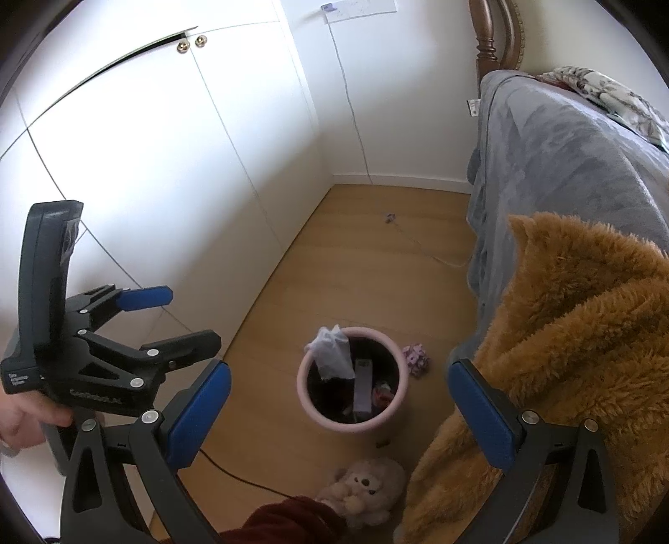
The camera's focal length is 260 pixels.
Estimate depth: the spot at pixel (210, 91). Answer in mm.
About 448mm.

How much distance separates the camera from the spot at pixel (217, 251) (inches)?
Its depth is about 25in.

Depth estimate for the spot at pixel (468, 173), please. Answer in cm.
I'd say 66cm.

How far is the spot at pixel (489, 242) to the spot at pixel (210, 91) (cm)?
Looks like 71cm.

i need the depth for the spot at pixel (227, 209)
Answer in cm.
Roughly 62cm from the viewpoint.

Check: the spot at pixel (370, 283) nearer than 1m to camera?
Yes.

